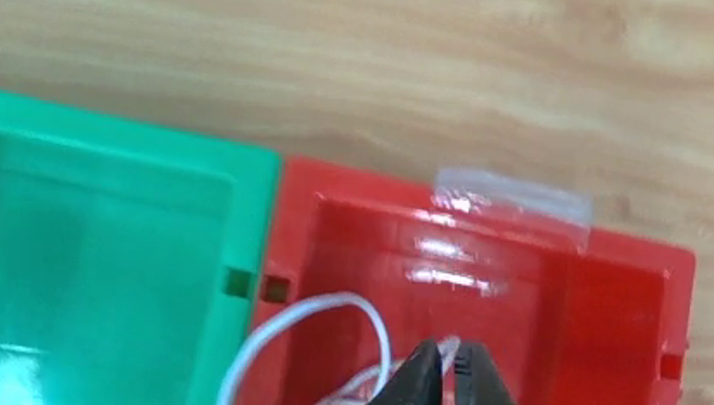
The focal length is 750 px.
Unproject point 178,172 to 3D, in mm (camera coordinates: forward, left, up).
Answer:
(199, 44, 7)

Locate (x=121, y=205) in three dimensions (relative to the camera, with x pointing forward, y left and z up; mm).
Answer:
(267, 77, -2)

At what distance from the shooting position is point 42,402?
257 millimetres

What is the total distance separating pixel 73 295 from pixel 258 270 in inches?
3.90

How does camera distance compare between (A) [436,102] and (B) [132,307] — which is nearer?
(B) [132,307]

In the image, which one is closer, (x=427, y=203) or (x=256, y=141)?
(x=427, y=203)

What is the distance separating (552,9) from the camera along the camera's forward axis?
29.5cm

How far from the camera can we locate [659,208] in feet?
0.938

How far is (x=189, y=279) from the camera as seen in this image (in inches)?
10.46

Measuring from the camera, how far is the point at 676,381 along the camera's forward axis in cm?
19.7

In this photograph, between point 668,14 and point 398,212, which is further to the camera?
point 668,14

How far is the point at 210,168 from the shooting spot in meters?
0.196

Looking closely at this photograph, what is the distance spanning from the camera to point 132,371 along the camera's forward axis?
261 mm

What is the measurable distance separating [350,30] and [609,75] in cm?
10.4

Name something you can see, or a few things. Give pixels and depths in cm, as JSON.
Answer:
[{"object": "red bin", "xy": [621, 322], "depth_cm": 22.1}]

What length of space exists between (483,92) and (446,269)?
70 mm

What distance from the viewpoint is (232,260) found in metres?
0.193

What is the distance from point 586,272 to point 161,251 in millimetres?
143
